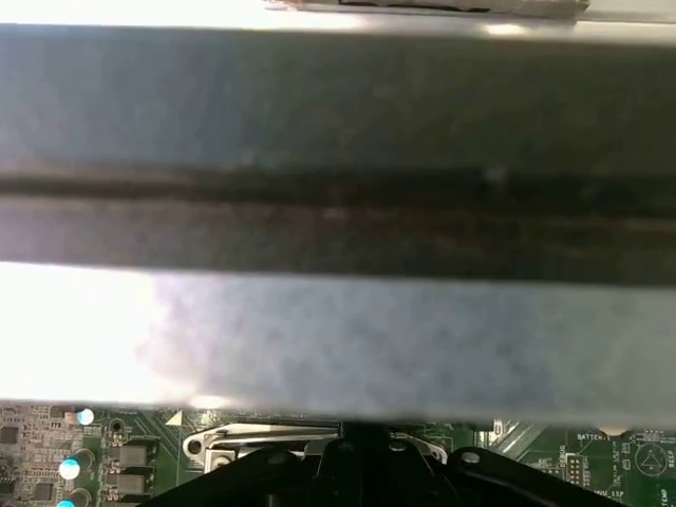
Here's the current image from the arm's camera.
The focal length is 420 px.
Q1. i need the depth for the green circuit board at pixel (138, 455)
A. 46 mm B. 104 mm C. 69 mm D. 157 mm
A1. D

